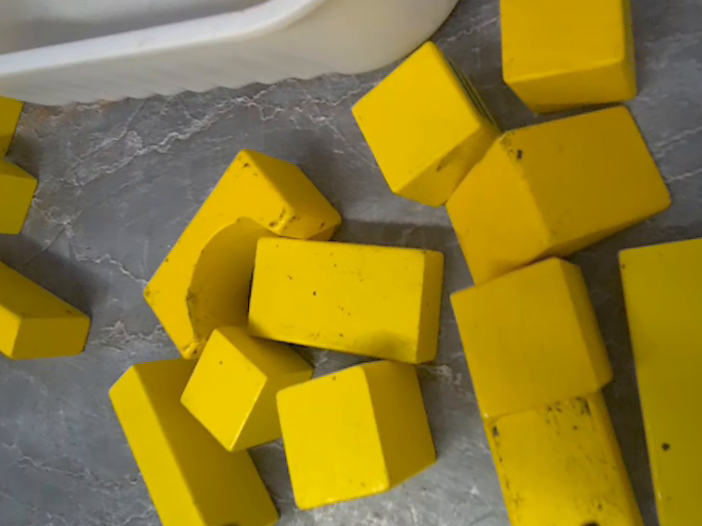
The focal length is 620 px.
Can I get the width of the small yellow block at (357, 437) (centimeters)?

4.0 centimeters.

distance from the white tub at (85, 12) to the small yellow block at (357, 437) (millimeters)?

219 millimeters.

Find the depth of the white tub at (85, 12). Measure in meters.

0.275 meters.

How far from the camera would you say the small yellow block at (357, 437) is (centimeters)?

16.2 centimeters.

